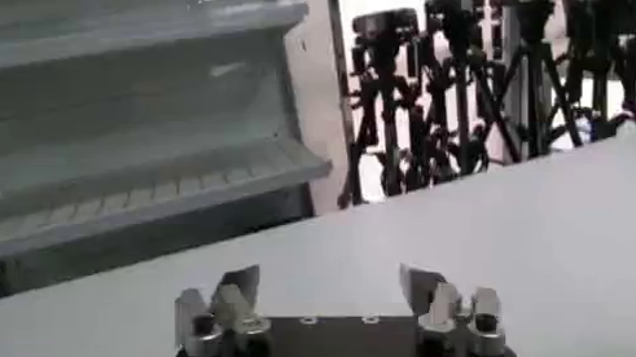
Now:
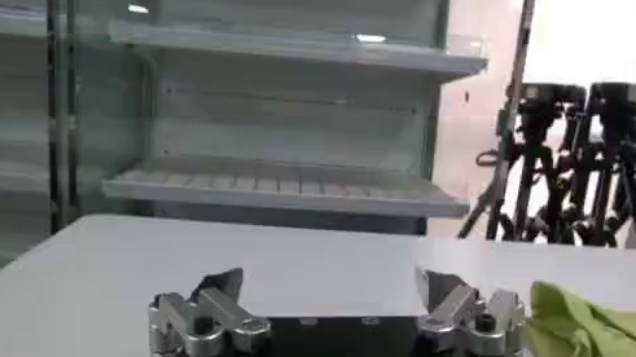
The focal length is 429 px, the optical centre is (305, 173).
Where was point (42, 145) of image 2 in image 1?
out of view
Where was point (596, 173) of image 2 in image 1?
[451, 90]
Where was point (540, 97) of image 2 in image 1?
[379, 28]
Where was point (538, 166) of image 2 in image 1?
[396, 96]
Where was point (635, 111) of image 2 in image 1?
[472, 19]
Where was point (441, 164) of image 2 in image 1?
[304, 122]
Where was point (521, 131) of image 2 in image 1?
[371, 67]
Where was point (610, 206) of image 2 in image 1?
[473, 116]
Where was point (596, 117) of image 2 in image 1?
[438, 33]
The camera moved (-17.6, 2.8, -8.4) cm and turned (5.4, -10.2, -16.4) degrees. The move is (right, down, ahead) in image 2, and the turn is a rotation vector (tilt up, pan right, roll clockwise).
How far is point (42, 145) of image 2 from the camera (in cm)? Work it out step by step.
Same point in image 1: out of view, so can't triangulate
Estimated depth ≈ 131.4 cm
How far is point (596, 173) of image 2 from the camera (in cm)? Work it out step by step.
Same point in image 1: (451, 90)
Lens distortion: small
Without the rotation = (451, 90) rotated by (-5.4, 10.2, 16.4) degrees = (553, 185)
Shift in x = 553 - 596 = -43 px
Pixels from centre = 553 - 305 = 248 px
Depth = (focal length * move right - pixels from centre * move ahead) / shift = (429 * (-17.6) - 248 * (-8.4)) / (-43) = (-7550.4 - (-2083.2)) / (-43) = -5467.2 / (-43) = 127.1 cm
